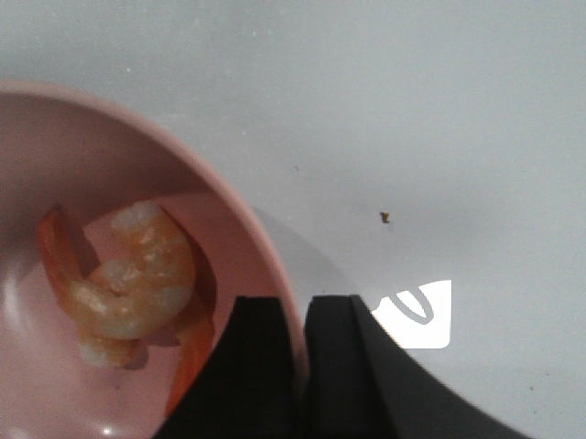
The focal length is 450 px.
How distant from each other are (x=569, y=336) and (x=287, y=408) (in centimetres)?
13.3

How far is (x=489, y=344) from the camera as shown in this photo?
16.1cm

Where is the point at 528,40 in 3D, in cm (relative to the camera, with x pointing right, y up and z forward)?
(7.7, 5.5, 14.7)

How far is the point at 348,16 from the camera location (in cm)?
14.8

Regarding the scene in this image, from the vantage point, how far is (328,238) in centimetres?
15.7

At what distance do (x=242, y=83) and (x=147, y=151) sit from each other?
0.125 ft

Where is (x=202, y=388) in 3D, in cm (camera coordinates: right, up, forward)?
(-1.5, -3.0, 7.6)

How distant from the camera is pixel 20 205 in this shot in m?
0.14

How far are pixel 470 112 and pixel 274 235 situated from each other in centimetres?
7.8

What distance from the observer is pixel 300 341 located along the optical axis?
0.09m

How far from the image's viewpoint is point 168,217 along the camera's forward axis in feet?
0.50

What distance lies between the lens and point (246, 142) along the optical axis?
152 mm

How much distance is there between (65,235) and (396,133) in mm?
117

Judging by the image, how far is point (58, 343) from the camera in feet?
0.52

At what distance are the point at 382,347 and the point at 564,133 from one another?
0.11 meters

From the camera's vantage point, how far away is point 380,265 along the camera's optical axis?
159 millimetres

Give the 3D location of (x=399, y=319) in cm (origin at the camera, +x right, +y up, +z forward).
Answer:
(3.9, -3.9, 16.1)

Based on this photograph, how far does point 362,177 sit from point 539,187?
0.196 ft
